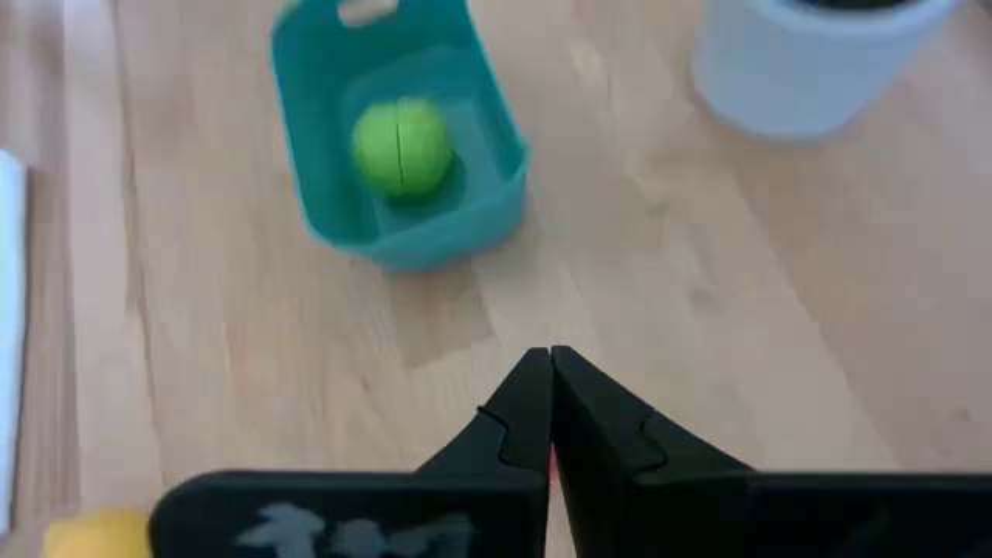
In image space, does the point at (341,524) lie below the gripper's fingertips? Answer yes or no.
Yes.
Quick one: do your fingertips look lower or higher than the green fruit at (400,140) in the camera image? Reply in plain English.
In the camera image, the fingertips appear lower than the green fruit at (400,140).
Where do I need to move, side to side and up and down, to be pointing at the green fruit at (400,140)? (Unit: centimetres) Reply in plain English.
It needs 5.9 centimeters to the left and 3.5 centimeters up.
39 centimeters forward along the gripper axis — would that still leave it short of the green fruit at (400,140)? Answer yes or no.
no
